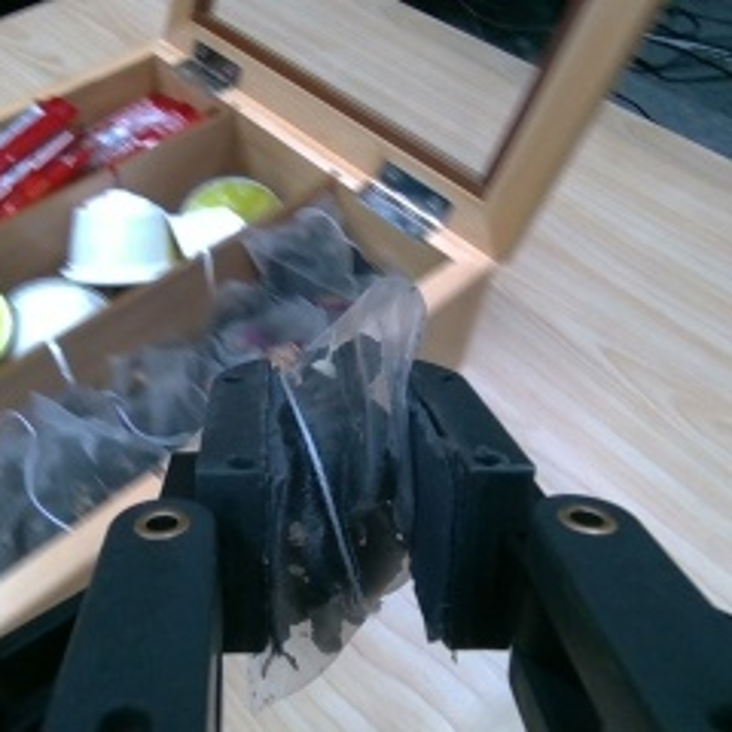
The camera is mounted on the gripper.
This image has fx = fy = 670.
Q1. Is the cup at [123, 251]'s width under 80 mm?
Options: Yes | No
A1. Yes

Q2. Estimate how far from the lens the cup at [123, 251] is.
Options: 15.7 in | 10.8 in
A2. 10.8 in

